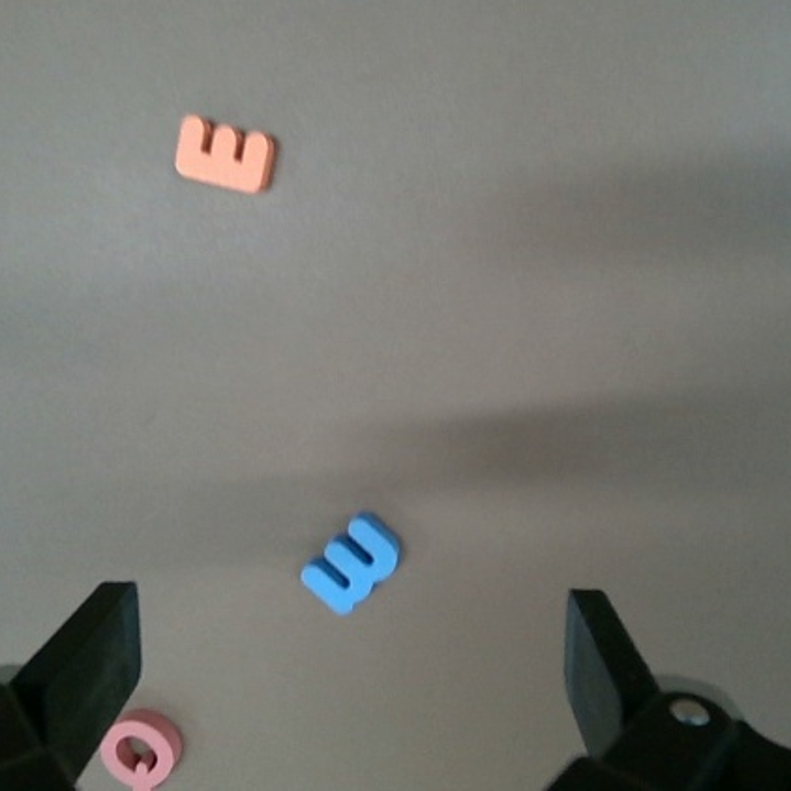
Sliding the pink-red letter near x=137, y=748 straight sideways in the image until it meets the blue letter near x=351, y=563, which direction would it travel: left or right?
A. left
B. right
=> B
Put a dot at the midpoint of the blue letter near x=351, y=563 and the pink-red letter near x=137, y=748: is the blue letter near x=351, y=563 to the dot's right or left?
A. right
B. left
=> A
